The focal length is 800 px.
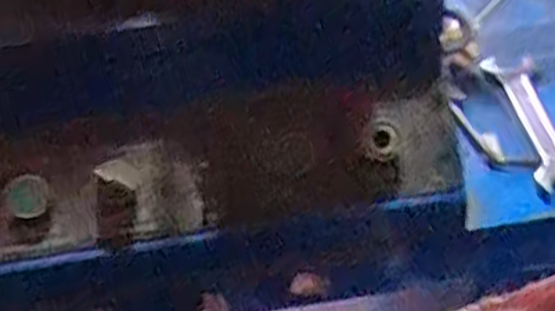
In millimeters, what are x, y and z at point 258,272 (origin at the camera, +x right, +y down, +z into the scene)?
(-13, 81, 553)

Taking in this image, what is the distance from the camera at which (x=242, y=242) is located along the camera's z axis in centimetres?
54.6

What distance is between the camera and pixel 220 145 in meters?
0.52

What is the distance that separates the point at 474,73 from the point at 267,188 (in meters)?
0.29

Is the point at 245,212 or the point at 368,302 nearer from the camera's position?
the point at 245,212

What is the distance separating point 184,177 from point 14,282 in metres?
0.14

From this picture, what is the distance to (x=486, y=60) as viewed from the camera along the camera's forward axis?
743mm

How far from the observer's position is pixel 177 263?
1.780 ft

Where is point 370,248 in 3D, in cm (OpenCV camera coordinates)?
(6.3, 6.3, 55.5)

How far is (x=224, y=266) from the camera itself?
1.799ft

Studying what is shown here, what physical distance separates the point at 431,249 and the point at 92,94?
0.26 meters

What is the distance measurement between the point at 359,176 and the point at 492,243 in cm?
10.8

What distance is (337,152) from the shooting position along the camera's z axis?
543 mm

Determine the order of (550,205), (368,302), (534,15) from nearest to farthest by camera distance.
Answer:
(550,205) → (534,15) → (368,302)

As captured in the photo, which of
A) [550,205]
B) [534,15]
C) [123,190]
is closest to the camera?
[123,190]

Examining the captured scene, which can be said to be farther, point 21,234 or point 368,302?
point 368,302

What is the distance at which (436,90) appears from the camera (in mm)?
553

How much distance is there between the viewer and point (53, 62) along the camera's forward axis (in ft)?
1.71

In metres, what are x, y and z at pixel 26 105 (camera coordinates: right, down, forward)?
(-0.174, -0.035, 0.550)

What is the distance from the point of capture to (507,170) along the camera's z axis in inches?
23.56

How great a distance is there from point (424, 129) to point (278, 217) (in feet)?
0.38

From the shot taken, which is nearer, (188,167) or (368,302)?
(188,167)

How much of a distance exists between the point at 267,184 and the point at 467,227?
0.14 metres
